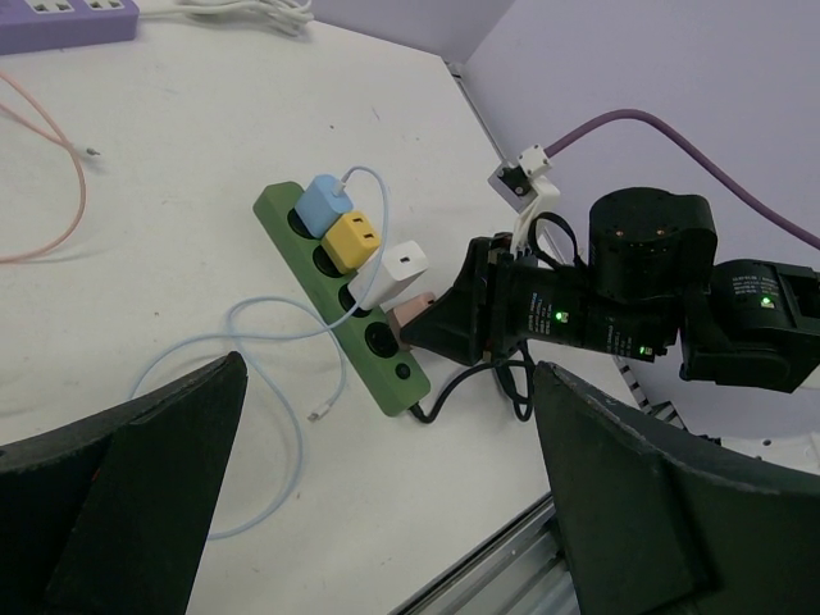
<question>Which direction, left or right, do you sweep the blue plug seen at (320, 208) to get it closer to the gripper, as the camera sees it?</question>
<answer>right</answer>
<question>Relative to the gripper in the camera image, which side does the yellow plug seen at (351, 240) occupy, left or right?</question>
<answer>left</answer>
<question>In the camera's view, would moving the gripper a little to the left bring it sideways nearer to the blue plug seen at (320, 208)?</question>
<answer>yes</answer>
